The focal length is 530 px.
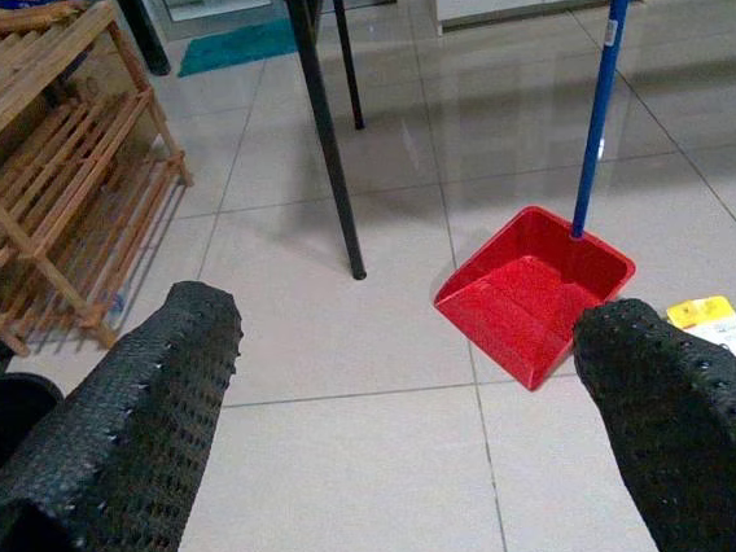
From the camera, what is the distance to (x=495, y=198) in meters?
1.175

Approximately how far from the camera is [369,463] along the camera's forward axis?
2.683 feet

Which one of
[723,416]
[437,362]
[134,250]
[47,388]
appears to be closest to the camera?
[723,416]

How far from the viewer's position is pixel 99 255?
1.142m

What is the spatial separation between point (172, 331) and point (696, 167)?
1.320 metres

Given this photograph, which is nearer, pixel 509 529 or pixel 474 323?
pixel 509 529

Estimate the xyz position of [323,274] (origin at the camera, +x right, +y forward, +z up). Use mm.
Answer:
(-94, 1104, 5)

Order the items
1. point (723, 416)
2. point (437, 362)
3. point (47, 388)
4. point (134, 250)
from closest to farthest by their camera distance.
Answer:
point (723, 416)
point (47, 388)
point (437, 362)
point (134, 250)

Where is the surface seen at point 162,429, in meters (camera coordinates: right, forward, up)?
(-0.027, 0.068, -0.020)

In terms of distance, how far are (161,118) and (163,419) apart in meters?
1.351

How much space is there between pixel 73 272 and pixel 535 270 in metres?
1.010

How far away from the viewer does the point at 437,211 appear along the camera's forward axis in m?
1.179

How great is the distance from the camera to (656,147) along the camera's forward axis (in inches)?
47.18

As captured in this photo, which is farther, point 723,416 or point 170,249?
point 170,249

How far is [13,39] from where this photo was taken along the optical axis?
3.439ft

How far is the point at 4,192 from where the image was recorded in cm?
104.4

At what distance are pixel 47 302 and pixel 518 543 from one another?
1.066 m

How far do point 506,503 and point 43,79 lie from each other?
3.374 ft

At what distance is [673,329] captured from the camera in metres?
0.080

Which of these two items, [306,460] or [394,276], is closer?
[306,460]

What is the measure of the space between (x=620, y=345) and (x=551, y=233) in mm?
929

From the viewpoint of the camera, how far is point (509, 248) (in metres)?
1.015

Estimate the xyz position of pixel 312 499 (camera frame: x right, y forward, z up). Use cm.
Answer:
(-8.4, 79.6, -34.2)
